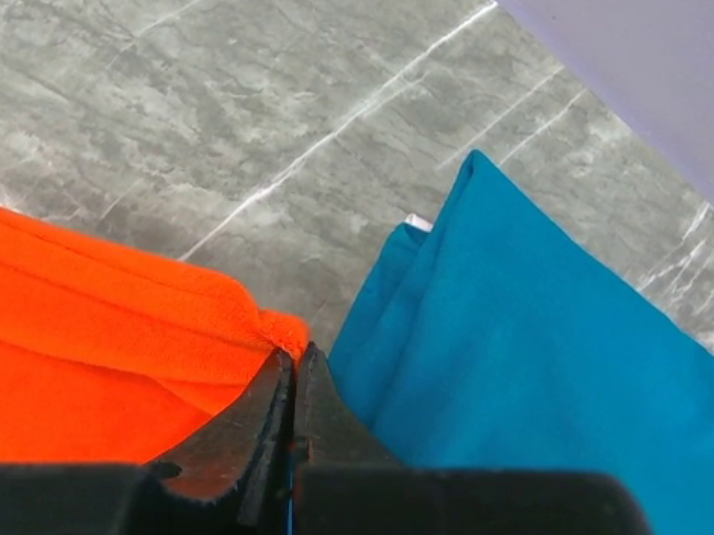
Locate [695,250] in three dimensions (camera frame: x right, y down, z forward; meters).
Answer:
(0.181, -0.009, 0.329)

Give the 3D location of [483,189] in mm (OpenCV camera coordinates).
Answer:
(42, -26, 202)

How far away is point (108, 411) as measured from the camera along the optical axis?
190mm

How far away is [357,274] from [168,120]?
0.323ft

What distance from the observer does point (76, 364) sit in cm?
18.9

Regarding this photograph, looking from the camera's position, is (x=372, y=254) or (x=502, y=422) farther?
(x=372, y=254)

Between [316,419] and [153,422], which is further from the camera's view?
[153,422]

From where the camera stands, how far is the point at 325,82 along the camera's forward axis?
0.840 feet

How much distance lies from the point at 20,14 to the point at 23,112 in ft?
0.120

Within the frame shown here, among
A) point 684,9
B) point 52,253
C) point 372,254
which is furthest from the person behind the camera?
point 684,9

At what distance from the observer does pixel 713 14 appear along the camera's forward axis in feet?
1.018

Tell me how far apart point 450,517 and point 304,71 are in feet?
0.794

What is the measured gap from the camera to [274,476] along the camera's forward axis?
0.071 meters

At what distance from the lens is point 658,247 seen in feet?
1.048

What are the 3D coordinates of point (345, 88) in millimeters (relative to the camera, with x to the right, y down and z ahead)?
(-5, -77, 259)

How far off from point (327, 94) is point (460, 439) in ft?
0.498

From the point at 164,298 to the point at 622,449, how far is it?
16.6 centimetres

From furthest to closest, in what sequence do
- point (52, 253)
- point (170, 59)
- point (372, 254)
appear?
point (372, 254) → point (170, 59) → point (52, 253)

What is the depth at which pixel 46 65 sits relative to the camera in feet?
0.704

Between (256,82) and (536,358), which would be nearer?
(536,358)

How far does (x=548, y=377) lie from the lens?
20.0 centimetres

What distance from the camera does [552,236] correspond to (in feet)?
0.700
